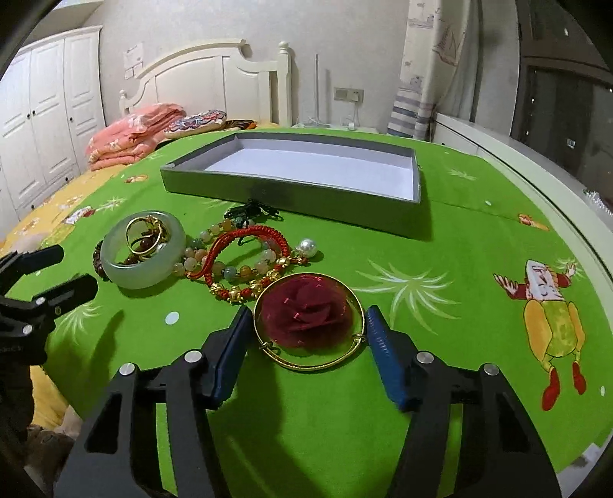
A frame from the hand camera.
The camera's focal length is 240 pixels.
Q1. Determine the vector, in centimetres, from the camera's origin to the rose, with components along x right, y up, z backward.
A1. (-0.1, -2.9, -11.5)

